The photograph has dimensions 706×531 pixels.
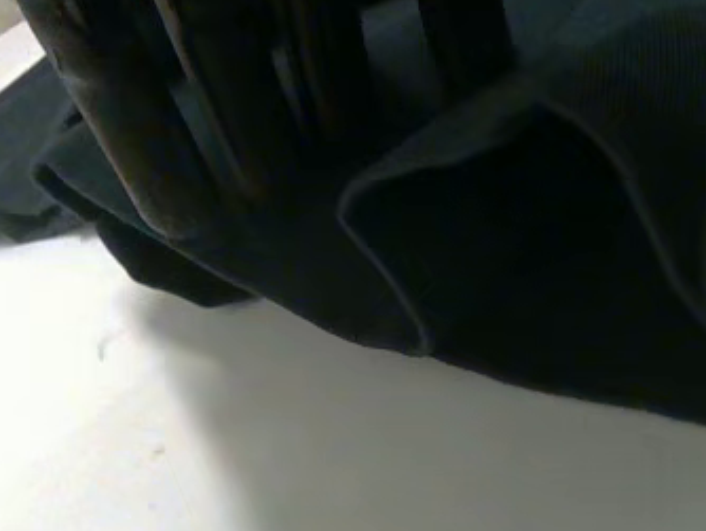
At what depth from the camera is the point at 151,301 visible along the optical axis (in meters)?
0.212

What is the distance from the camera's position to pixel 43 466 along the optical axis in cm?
17.8

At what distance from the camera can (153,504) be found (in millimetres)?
156

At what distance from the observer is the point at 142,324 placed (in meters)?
0.205

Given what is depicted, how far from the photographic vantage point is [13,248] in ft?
0.923

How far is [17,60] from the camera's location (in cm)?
54.9

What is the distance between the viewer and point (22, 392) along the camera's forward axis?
0.206 m

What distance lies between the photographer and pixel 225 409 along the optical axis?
167 mm

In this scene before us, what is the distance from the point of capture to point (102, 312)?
0.718 feet
